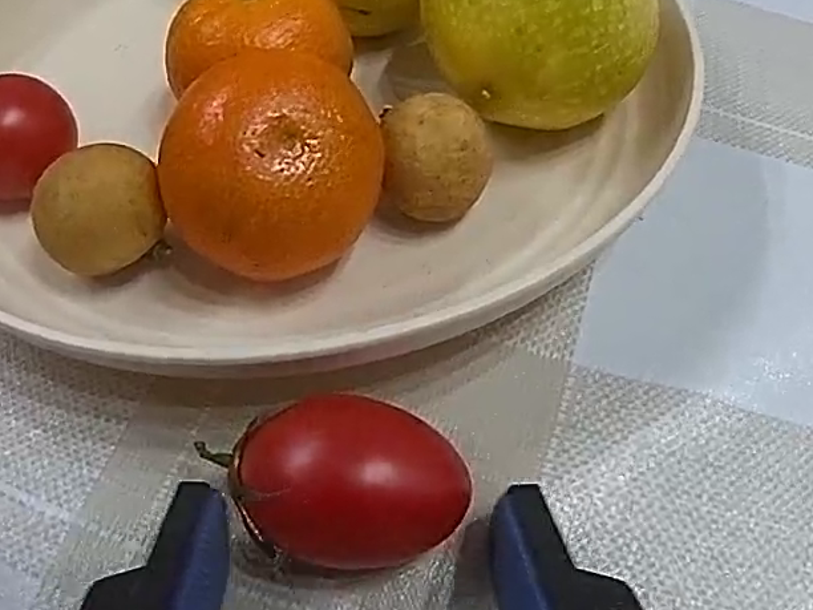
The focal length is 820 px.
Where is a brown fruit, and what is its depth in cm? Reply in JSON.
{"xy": [98, 217], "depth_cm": 16.4}
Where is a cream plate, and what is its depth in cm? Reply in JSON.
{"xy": [76, 7], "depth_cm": 26.0}
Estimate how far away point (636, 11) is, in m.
0.18
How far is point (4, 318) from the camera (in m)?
0.15
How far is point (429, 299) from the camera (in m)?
0.18
